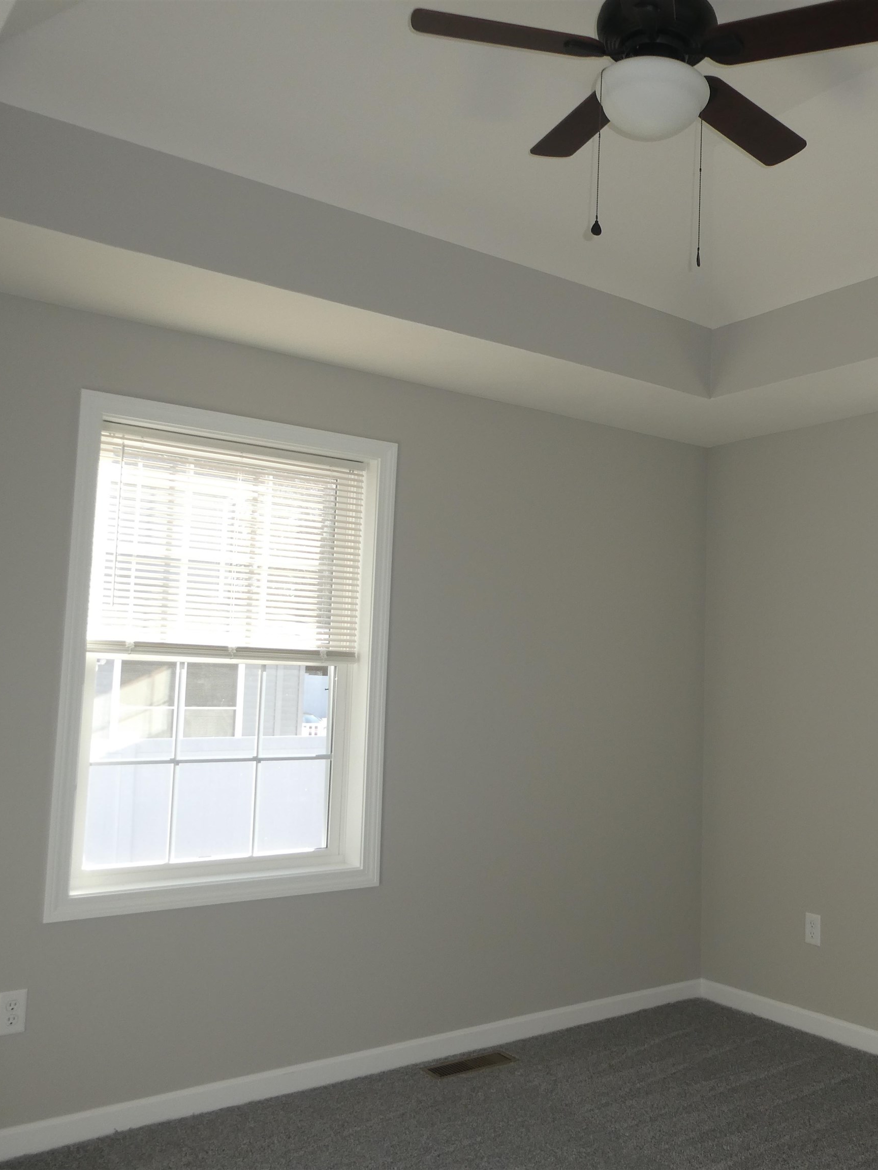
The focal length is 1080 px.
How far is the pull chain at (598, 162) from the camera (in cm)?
238.0
